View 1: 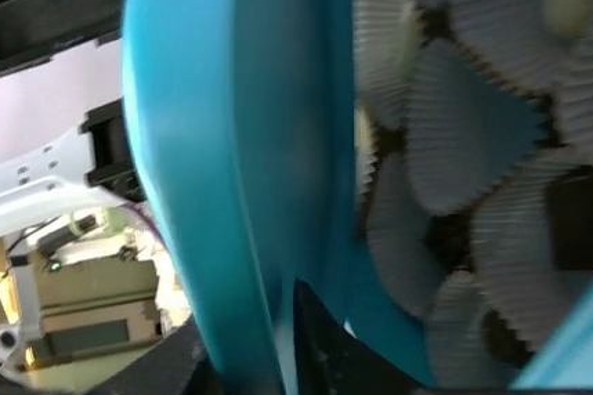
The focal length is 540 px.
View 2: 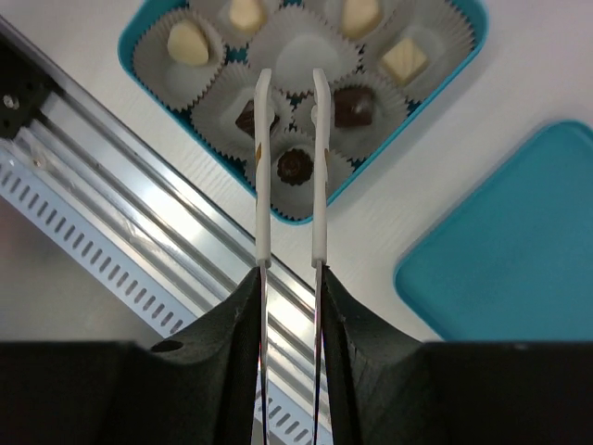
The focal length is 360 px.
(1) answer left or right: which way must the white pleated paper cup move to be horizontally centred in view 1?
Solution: left
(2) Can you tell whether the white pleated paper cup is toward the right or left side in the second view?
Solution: left
